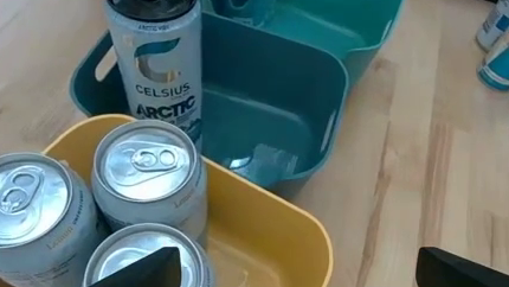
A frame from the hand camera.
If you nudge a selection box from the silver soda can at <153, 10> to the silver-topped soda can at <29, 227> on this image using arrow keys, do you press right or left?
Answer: Left.
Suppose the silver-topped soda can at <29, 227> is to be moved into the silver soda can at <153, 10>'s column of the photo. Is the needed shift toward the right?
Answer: Yes.
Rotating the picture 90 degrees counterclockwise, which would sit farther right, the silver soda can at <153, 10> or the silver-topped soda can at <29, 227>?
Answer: The silver-topped soda can.
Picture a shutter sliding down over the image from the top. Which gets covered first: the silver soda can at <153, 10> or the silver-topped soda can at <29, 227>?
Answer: The silver soda can.
